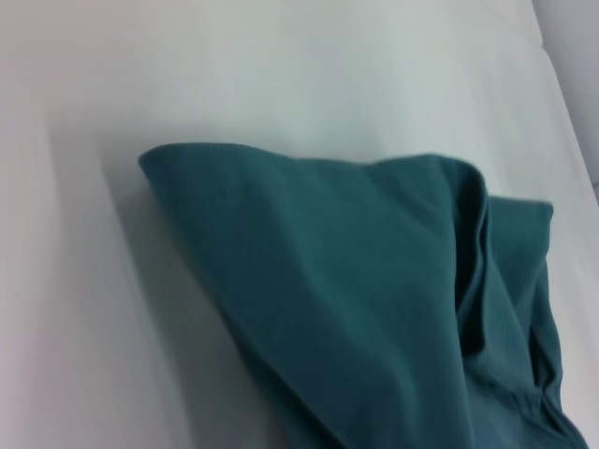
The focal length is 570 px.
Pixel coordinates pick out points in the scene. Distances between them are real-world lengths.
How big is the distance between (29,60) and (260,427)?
0.16 metres

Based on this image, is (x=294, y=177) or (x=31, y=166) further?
(x=294, y=177)

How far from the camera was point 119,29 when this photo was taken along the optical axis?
232 millimetres

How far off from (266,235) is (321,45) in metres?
0.16

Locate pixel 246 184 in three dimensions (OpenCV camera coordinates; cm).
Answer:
(-1.9, -1.8, 23.4)

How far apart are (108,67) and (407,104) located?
0.25 m

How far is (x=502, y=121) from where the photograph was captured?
1.857 feet

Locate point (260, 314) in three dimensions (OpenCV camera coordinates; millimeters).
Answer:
(-13, 35, 227)

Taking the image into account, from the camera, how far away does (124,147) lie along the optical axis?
21.8 cm

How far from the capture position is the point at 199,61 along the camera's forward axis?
263 millimetres

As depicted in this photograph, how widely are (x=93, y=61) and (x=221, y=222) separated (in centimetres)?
7.8

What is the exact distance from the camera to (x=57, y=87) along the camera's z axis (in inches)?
8.03

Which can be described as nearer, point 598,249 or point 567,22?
point 598,249

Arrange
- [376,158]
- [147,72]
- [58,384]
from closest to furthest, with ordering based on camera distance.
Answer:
[58,384]
[147,72]
[376,158]

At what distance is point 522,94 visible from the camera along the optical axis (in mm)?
648

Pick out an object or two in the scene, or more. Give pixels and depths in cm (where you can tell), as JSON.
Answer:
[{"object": "shirt", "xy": [375, 309]}, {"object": "tabletop", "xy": [282, 75], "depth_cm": 30.8}]

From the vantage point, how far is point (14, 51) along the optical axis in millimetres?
195

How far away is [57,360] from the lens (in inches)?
6.97
